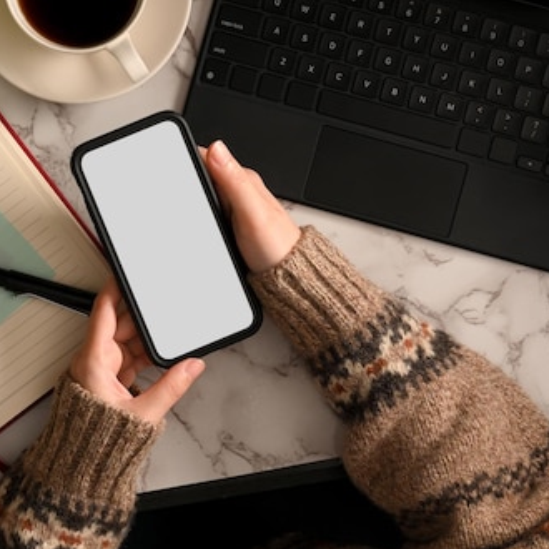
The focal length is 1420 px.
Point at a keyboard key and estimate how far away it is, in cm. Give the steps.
Position in the image: (388, 118)
Endpoints: (320, 100), (456, 137)
Apparent span = √((456 − 320)² + (137 − 100)²) = 141 px
Actual span ≈ 9.4 cm
Depth = focal length × actual span / apparent span = 1420 × 9.4 / 141 = 94.7 cm
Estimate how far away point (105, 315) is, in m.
0.898
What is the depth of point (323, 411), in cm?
94.2
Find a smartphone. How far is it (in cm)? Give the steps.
Position in the image: (165, 238)
Endpoints: (122, 128), (212, 348)
Apparent span = √((212 − 122)² + (348 − 128)²) = 238 px
Actual span ≈ 15.1 cm
Depth = focal length × actual span / apparent span = 1420 × 15.1 / 238 = 90.1 cm
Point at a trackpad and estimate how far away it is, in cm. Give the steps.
Position in the image: (385, 183)
Endpoints: (313, 163), (456, 202)
Apparent span = √((456 − 313)² + (202 − 163)²) = 148 px
Actual span ≈ 9.9 cm
Depth = focal length × actual span / apparent span = 1420 × 9.9 / 148 = 95.0 cm
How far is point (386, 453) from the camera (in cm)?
92.8
